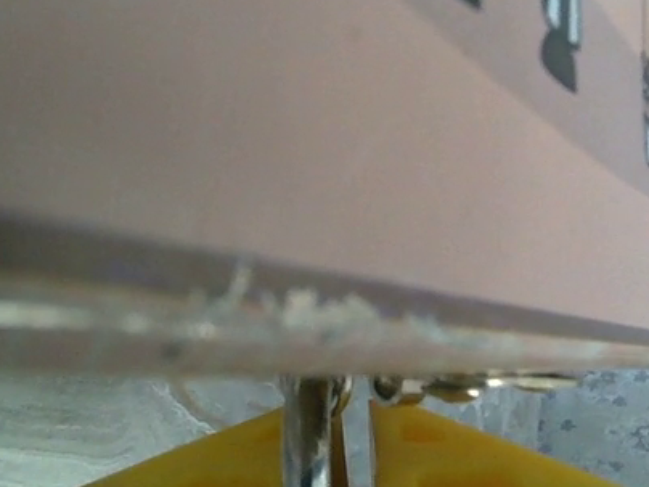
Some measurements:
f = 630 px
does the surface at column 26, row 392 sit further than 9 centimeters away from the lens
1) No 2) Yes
2) Yes
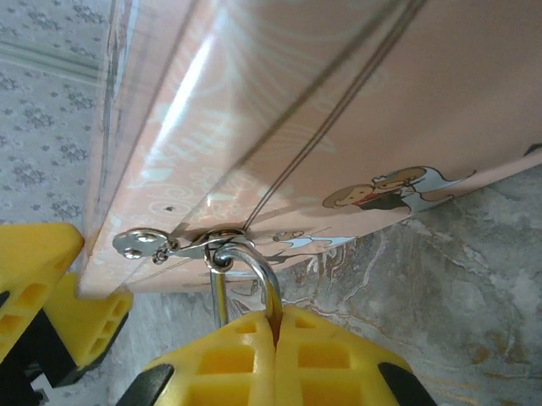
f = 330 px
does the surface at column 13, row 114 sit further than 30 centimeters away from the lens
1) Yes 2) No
1) Yes
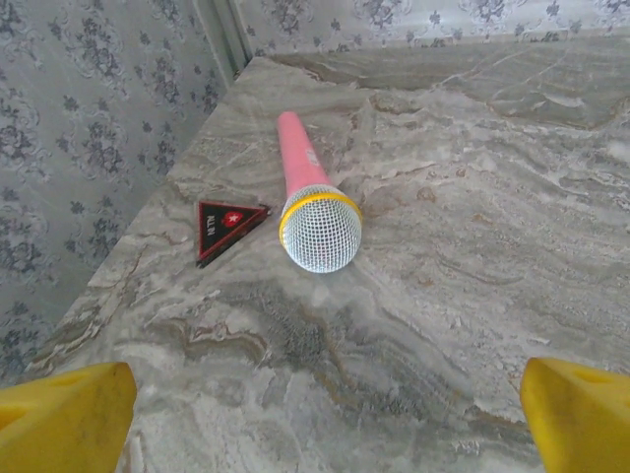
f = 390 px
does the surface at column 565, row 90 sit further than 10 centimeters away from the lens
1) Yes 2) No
1) Yes
